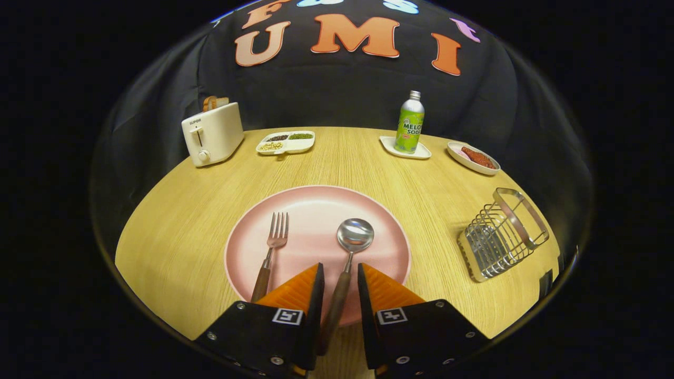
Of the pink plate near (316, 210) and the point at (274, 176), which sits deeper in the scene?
the point at (274, 176)
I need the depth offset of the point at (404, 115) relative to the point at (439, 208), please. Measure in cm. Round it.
10 cm
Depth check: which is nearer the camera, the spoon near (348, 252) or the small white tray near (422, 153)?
the spoon
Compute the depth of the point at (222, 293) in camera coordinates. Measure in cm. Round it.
12 cm
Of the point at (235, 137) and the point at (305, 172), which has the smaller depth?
the point at (305, 172)
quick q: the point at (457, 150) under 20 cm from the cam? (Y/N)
N
